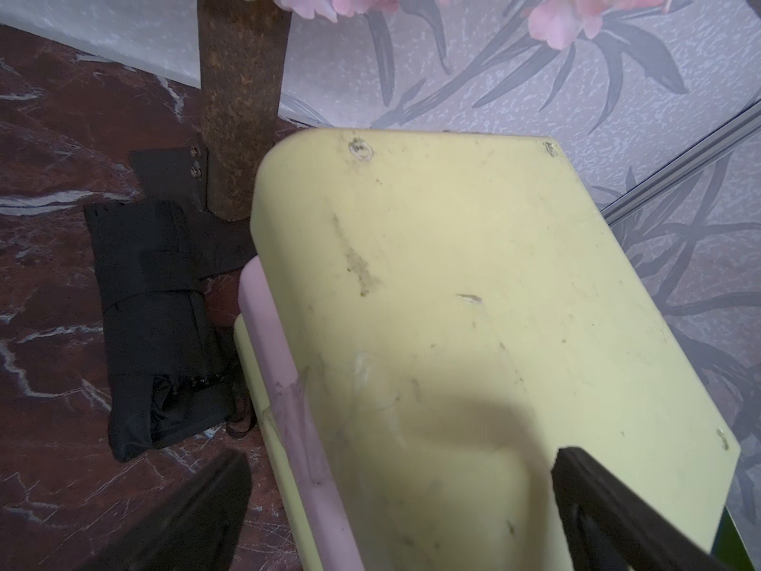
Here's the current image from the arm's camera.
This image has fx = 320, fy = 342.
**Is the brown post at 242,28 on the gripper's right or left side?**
Left

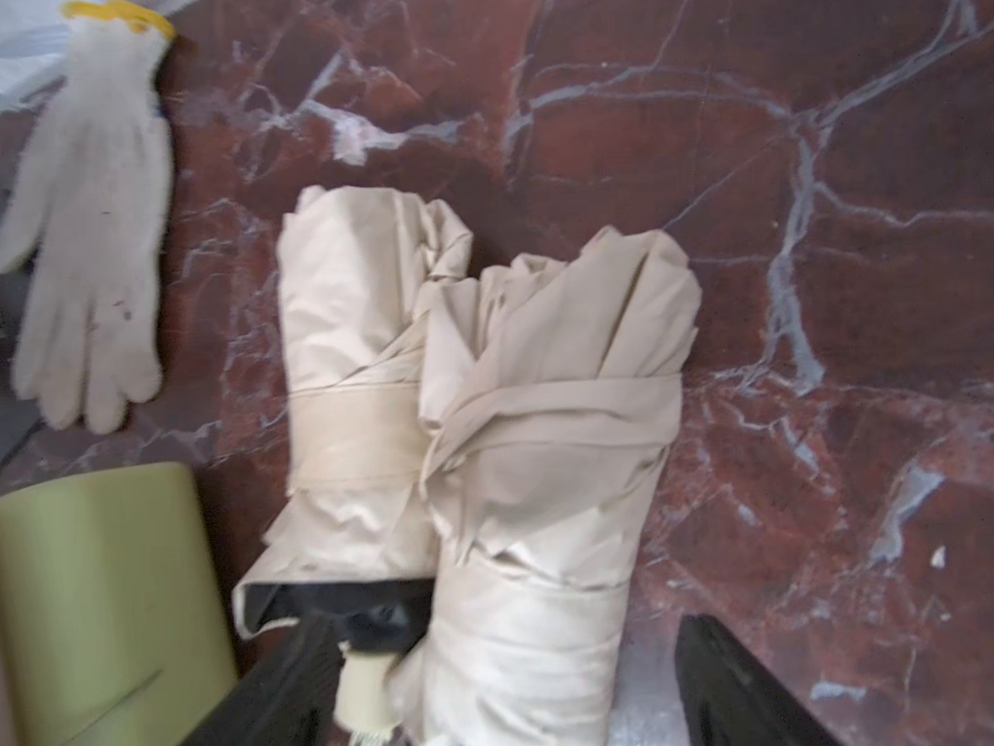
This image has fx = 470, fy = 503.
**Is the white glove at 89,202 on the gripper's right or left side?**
Left

